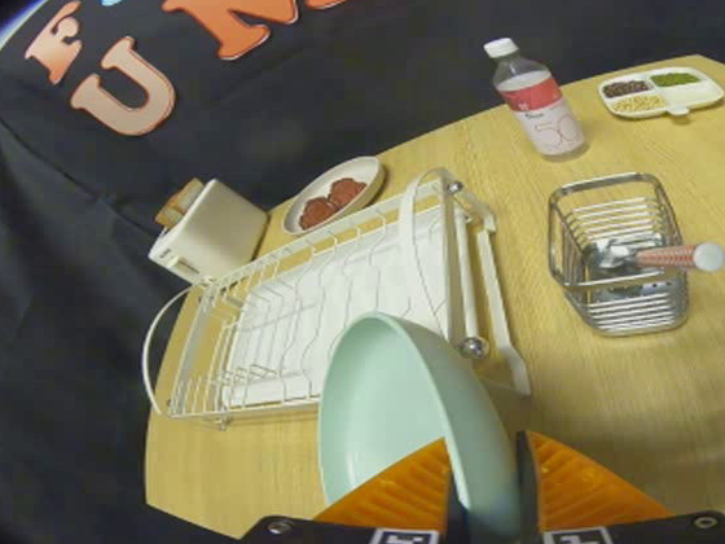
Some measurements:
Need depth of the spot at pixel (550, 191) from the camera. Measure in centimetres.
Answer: Approximately 33.4 centimetres.
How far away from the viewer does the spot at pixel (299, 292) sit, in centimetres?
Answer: Approximately 48.2 centimetres.
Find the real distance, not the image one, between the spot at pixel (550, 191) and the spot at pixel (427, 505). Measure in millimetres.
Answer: My estimate is 340 millimetres.
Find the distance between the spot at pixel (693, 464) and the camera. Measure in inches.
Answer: Around 5.1 inches.
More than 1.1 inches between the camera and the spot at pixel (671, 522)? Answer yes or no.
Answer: Yes.
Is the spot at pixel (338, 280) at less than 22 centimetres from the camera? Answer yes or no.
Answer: No.
